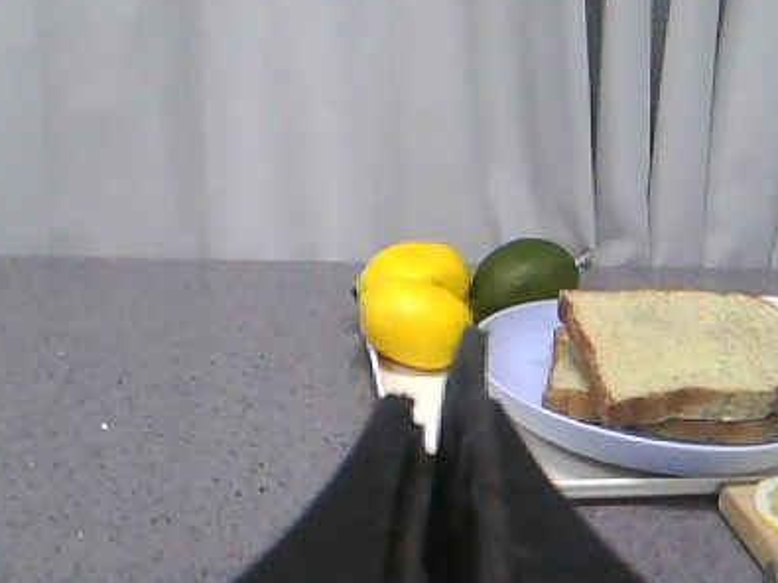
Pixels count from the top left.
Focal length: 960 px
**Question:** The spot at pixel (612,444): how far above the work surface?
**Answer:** about 1.4 inches

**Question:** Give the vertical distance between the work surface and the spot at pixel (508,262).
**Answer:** about 2.2 inches

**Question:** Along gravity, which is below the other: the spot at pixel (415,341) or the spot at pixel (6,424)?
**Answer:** the spot at pixel (6,424)

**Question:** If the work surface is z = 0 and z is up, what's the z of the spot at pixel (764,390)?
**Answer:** about 2.1 inches

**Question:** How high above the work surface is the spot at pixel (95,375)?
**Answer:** about 0.0 inches

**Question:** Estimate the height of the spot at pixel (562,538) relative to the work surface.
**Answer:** about 9.2 inches

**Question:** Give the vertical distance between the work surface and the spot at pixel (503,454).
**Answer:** about 9.1 inches

